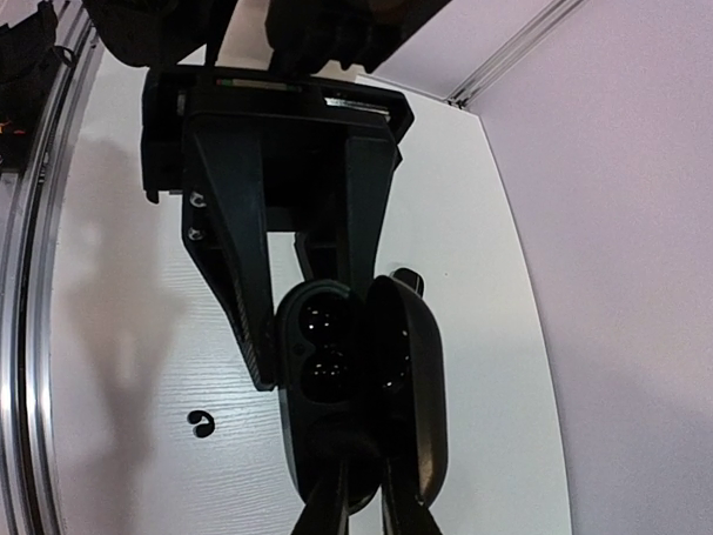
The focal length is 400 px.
Query: Which is further off, the spot at (173,104) or the spot at (512,101)? Reply in plain English.
Result: The spot at (512,101), it's more distant.
Query: Quick one: depth of the spot at (126,423) in mm? Reply in plain English.
Result: The spot at (126,423) sits about 310 millimeters away.
Query: What's the camera's distance to the spot at (140,378) in mm? Reply in plain English.
Result: 332 millimeters.
Query: how far between the spot at (512,101) and the spot at (88,283)
Report lengths in mm. Reply in plain English.
Result: That's roughly 749 millimeters.
Query: Camera-to-spot at (586,1) range in mm? Reply in plain English.
Result: 517 millimeters.
Query: What's the camera's distance to the spot at (88,283) in mm? Reply in plain English.
Result: It's about 334 millimeters away.
Query: Is the spot at (551,128) at less than 1000 millimeters from the camera? Reply YES or NO.
Result: YES
